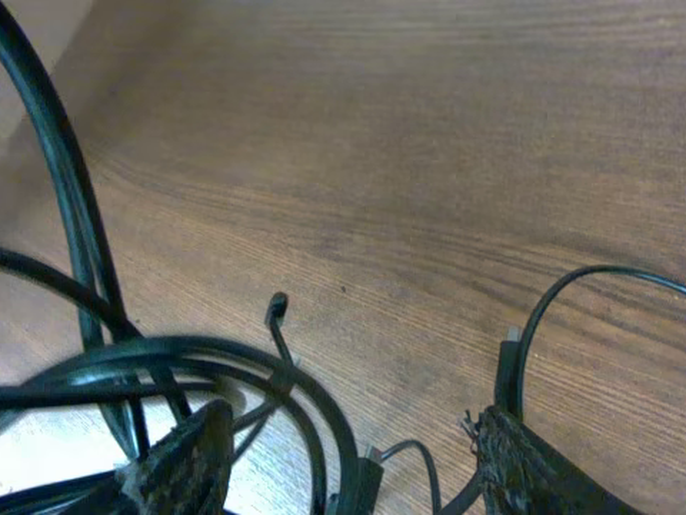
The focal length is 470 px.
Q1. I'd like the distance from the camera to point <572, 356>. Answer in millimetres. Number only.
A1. 210

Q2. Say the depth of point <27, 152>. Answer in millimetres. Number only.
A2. 655

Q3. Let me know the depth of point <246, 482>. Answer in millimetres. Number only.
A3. 275

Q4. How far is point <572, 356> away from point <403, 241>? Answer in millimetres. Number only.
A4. 114

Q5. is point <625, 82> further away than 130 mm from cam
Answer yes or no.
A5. yes

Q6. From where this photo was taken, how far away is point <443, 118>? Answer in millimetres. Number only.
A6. 301

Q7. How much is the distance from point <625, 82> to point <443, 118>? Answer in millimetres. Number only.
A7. 104

